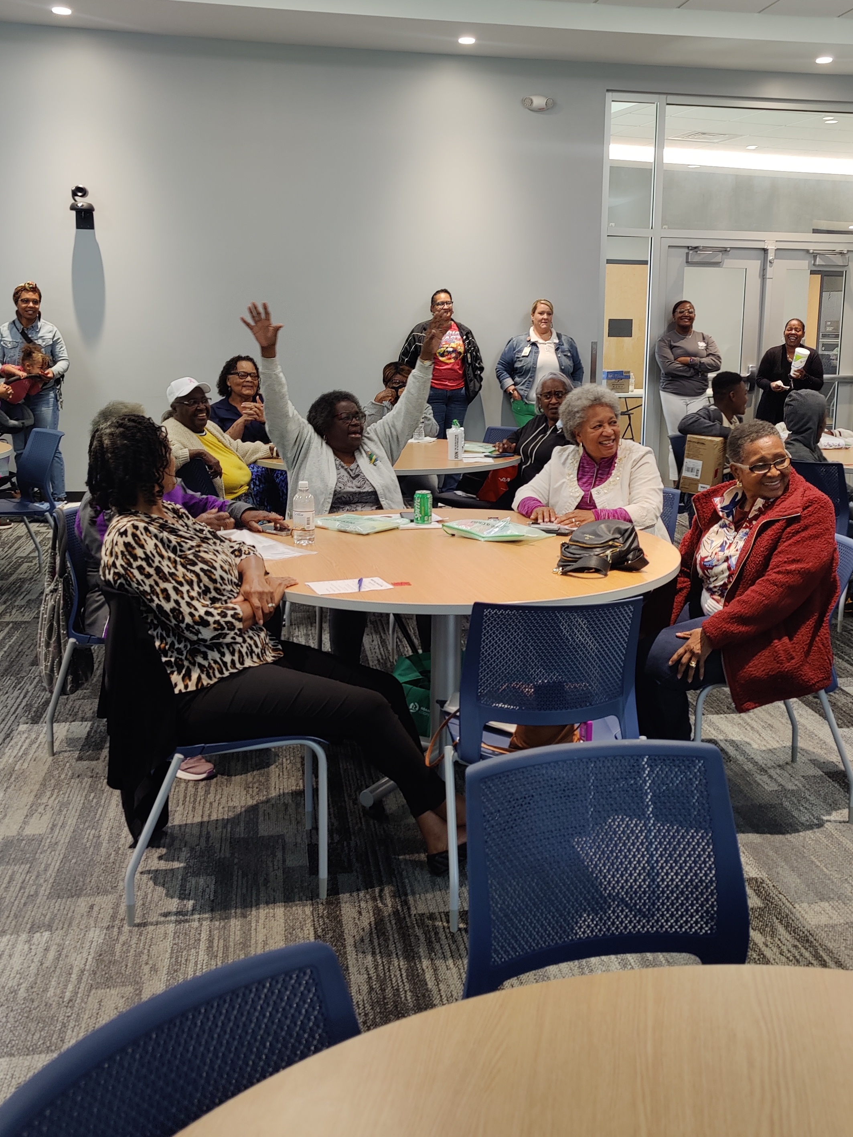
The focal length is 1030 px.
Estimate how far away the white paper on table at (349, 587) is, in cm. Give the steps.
Opposite edges: (311, 589), (389, 582)
True span ≈ 22.8 cm
Span in pixels = √((389 - 311)² + (589 - 582)²) = 78 px
Depth = focal length × true span / span in pixels = 1030 × 22.8 / 78 = 301.1 cm
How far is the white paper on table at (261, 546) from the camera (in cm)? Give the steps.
Opposite edges: (216, 532), (317, 551)
True span ≈ 35.3 cm
Span in pixels = √((317 - 216)² + (551 - 532)²) = 103 px
Depth = focal length × true span / span in pixels = 1030 × 35.3 / 103 = 353.0 cm
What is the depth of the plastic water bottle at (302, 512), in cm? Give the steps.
Opposite edges: (302, 479), (303, 546)
True span ≈ 23.8 cm
Span in pixels = √((303 - 302)² + (546 - 479)²) = 67 px
Depth = focal length × true span / span in pixels = 1030 × 23.8 / 67 = 365.9 cm
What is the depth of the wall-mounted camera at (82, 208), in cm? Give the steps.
Opposite edges: (76, 185), (88, 230)
True span ≈ 39.0 cm
Span in pixels = √((88 - 76)² + (230 - 185)²) = 47 px
Depth = focal length × true span / span in pixels = 1030 × 39.0 / 47 = 854.7 cm
